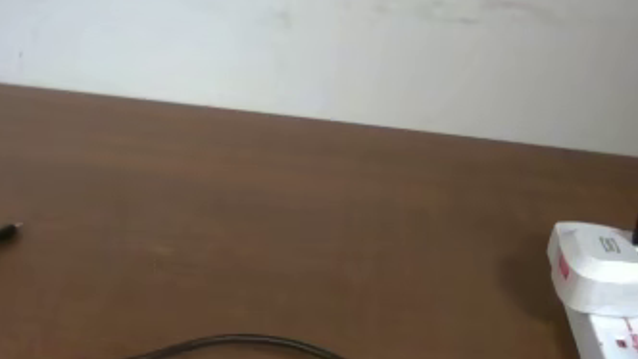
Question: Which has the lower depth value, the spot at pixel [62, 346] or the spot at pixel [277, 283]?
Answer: the spot at pixel [62, 346]

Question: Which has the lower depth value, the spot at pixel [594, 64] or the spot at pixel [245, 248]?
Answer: the spot at pixel [245, 248]

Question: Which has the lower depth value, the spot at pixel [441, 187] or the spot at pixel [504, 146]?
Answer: the spot at pixel [441, 187]

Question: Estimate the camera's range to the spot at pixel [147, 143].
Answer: about 55.9 cm

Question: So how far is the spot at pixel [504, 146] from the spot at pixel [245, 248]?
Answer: about 30.9 cm

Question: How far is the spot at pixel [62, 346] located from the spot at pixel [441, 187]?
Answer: about 32.2 cm

